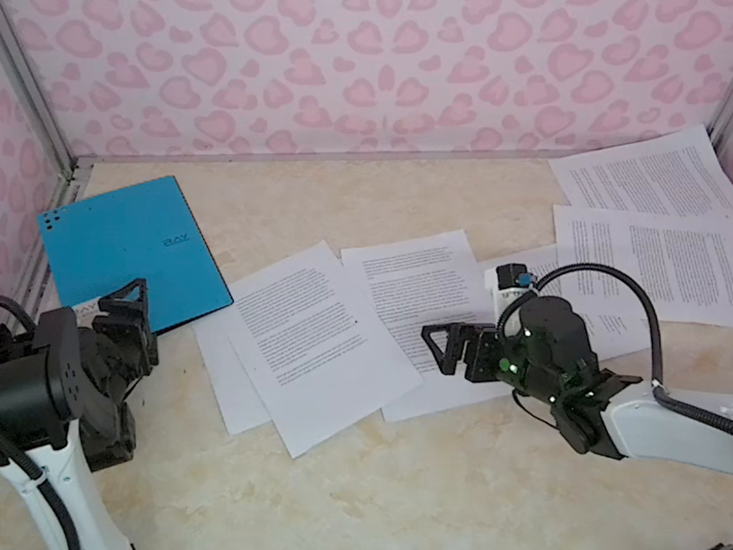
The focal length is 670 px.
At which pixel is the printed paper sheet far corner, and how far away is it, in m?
(606, 177), 1.206 m
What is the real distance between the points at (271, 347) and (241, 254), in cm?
18.4
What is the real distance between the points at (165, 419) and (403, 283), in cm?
40.3
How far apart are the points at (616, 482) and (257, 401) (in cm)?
48.4
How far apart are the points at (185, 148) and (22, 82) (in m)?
0.294
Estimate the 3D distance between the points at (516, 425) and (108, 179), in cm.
80.6
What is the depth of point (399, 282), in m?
1.061
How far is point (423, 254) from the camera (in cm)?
109.5
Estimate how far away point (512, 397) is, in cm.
81.3
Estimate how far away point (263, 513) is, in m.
0.843
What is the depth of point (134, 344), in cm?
90.2
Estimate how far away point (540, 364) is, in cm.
73.3
